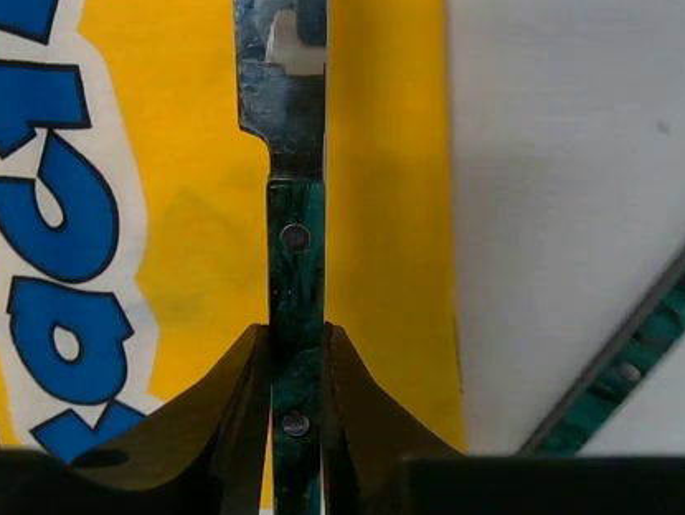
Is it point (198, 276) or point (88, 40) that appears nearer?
point (88, 40)

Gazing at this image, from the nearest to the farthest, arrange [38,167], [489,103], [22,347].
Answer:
[489,103], [38,167], [22,347]

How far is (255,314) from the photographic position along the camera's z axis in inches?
7.80

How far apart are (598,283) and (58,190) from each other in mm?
157

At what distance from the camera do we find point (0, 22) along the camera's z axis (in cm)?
16.9

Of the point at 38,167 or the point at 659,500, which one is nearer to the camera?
the point at 659,500

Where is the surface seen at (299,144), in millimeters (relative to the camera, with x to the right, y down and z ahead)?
(-8, -22, 126)

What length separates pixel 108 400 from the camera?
8.68 inches

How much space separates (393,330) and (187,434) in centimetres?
11.9

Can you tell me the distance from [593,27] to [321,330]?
96 millimetres

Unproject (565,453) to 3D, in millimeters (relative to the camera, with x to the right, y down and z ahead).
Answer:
(69, 60, 199)

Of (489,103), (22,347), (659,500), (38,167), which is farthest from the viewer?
(22,347)

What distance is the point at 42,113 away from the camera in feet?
0.58

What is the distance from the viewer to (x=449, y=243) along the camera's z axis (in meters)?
0.18

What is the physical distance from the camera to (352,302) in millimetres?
192

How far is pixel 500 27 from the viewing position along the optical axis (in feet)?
0.51

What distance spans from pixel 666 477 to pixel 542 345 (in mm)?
165

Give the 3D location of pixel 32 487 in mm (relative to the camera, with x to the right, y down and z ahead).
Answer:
(-16, 12, 33)

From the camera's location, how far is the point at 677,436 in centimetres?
20.0

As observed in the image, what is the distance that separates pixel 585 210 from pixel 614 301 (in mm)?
29

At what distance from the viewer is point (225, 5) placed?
16.0cm

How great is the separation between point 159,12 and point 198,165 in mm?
41

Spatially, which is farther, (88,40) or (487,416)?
(487,416)
